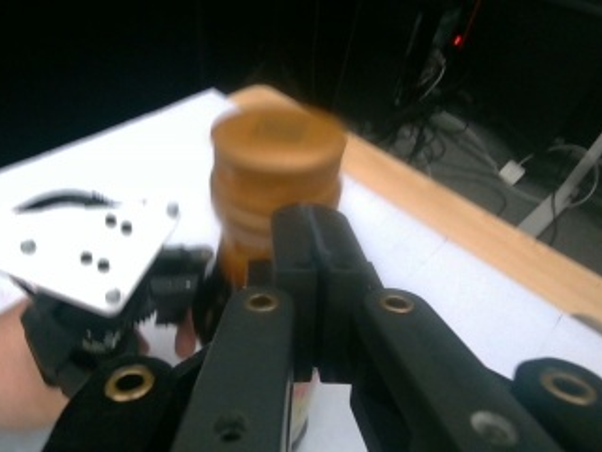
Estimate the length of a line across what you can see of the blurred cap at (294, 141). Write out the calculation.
Real size ≈ 3.8 cm
Endpoints: (211, 141), (345, 141)
Size in pixels = 345 − 211 = 134 px
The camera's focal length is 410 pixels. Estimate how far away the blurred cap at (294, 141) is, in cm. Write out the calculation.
Depth = focal length × real size ÷ size in pixels = 410 × 3.8 ÷ 134 = 11.6 cm
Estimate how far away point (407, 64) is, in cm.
163.6
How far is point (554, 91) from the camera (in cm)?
144.3
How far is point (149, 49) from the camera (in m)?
1.035
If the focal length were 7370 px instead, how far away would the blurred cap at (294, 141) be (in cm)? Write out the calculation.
Depth = focal length × real size ÷ size in pixels = 7370 × 3.8 ÷ 134 = 209.0 cm
